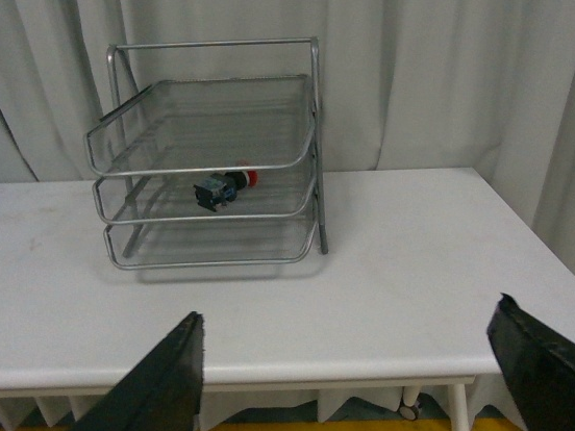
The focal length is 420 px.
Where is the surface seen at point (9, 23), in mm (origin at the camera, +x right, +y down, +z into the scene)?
(-438, -304, 664)

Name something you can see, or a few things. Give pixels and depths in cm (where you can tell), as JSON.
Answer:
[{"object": "rack", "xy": [214, 158]}, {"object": "button", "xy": [224, 187], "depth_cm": 50.2}]

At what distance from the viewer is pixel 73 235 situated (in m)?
0.642

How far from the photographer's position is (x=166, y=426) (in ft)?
0.250

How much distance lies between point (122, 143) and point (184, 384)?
54.0 centimetres

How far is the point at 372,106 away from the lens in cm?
72.5

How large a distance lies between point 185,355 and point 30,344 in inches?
18.41

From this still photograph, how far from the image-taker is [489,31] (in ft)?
2.146

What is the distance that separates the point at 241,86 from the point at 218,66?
0.049m

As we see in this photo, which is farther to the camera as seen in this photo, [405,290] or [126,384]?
[405,290]

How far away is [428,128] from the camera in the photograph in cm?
74.5

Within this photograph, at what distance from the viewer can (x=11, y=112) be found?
73.5 centimetres

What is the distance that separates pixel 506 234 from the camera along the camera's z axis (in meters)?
0.594

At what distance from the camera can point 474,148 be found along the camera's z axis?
2.518 feet

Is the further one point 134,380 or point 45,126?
point 45,126

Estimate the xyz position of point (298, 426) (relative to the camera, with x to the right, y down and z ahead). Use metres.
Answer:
(0.029, 0.551, 1.068)

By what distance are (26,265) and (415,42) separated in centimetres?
67.1

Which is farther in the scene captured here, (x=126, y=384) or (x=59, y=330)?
(x=59, y=330)
